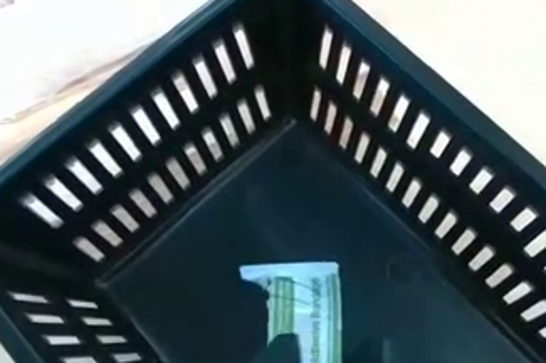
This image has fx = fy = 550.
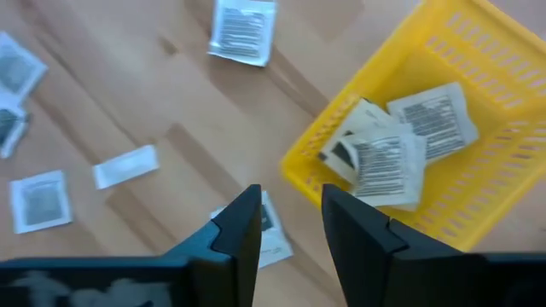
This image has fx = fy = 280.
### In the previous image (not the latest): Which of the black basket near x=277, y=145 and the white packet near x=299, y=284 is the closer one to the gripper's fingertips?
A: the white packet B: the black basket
A

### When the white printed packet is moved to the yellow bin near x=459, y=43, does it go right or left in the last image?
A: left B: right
B

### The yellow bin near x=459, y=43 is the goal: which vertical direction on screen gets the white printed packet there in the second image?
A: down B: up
B

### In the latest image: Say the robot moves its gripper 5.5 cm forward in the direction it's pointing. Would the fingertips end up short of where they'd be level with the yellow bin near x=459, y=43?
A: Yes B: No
A

